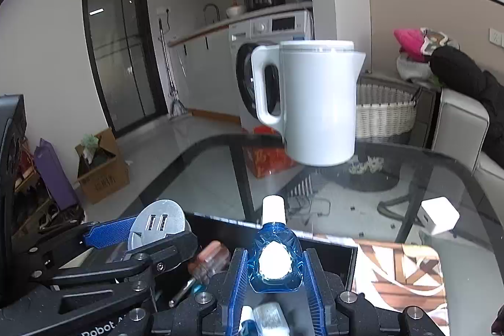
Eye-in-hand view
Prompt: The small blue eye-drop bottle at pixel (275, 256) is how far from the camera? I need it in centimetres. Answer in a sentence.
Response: Relative to the camera, the small blue eye-drop bottle at pixel (275, 256) sits at a depth of 11.4 centimetres.

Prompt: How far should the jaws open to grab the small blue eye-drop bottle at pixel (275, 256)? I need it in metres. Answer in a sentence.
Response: The physical width of the small blue eye-drop bottle at pixel (275, 256) comes out to 0.025 metres.

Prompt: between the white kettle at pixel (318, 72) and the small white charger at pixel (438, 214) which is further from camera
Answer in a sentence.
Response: Of the two, the white kettle at pixel (318, 72) and the small white charger at pixel (438, 214), the farther is the white kettle.

